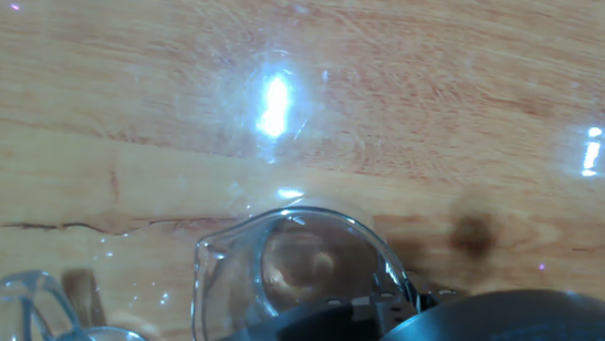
The z-distance from the camera to the surface at (197, 99) is 30.6 centimetres.
The surface at (185, 79) lies at roughly 30.6 centimetres from the camera.
From the viewpoint of this photo, the surface at (260, 235) is 28.7 centimetres away.
The distance between the lens and the surface at (184, 39) is 30.6 centimetres.
The camera's distance to the surface at (433, 59) comes out to 31.5 centimetres.
